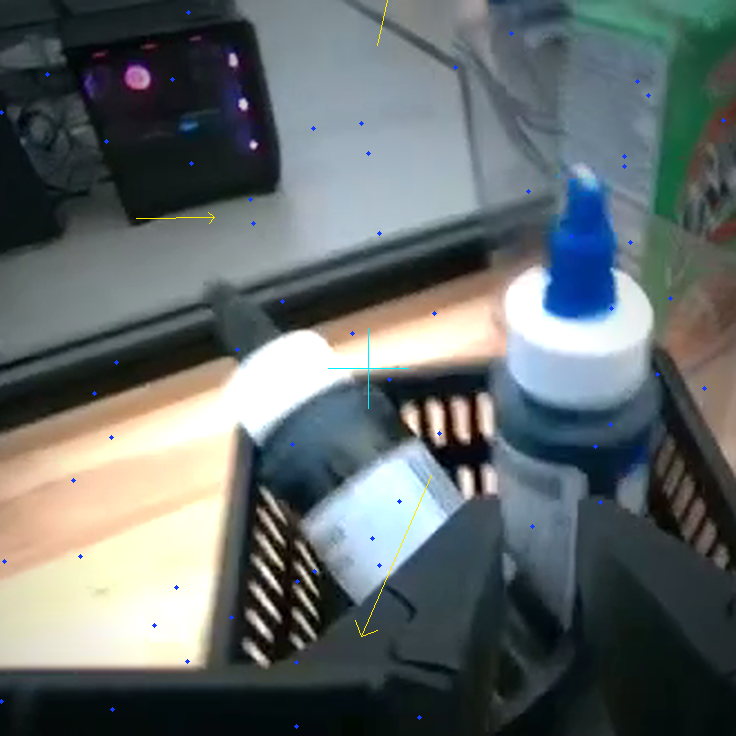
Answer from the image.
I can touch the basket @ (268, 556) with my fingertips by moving 5.8 cm to the left, 3.4 cm down and 4.8 cm forward.
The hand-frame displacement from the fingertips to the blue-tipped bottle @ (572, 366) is 0.7 cm to the right, 1.7 cm up and 3.2 cm forward.
